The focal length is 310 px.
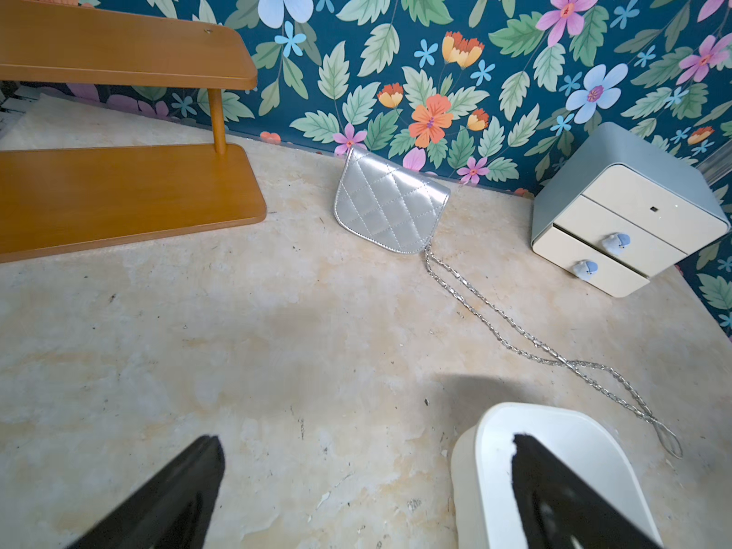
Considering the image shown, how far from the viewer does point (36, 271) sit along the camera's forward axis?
11.41 inches

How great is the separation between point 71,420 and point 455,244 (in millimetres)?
454

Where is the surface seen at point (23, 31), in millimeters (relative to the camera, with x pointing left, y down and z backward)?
(260, -173, -239)

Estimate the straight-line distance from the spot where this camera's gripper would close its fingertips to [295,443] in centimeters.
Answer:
20.4

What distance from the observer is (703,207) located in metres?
0.384

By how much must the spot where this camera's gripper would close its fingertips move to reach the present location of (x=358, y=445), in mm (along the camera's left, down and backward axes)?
(9, 95, -185)

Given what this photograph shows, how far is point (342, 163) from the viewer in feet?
1.646

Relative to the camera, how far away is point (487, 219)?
0.527m

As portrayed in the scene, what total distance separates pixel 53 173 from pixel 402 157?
0.463 meters

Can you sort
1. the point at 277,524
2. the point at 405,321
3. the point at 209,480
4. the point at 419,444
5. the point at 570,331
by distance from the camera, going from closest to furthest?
the point at 209,480 < the point at 277,524 < the point at 419,444 < the point at 405,321 < the point at 570,331

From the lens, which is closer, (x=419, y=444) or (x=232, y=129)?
(x=419, y=444)

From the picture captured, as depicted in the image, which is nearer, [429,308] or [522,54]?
[429,308]

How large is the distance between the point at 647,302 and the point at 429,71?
0.525 meters

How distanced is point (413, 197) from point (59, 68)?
32.2cm

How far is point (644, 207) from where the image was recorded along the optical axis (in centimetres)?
40.7

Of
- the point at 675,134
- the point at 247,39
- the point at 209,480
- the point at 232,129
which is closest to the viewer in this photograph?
the point at 209,480

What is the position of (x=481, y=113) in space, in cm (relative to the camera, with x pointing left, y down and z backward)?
(-18.9, -24.8, -49.9)

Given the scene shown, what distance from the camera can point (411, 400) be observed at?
1.036 ft

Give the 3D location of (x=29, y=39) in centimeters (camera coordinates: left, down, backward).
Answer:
(25.2, -16.6, -23.6)

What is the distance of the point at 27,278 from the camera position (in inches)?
11.17

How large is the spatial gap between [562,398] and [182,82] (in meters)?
0.507

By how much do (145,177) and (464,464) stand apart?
44.3 centimetres

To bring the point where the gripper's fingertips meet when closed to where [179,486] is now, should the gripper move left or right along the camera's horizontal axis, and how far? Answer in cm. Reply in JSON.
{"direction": "left", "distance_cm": 4.8}

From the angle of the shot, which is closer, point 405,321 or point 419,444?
point 419,444

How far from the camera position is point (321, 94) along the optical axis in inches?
17.93

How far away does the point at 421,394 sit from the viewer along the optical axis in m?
0.322

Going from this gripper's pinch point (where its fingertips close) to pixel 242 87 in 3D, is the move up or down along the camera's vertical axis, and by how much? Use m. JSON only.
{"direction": "up", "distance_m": 0.216}
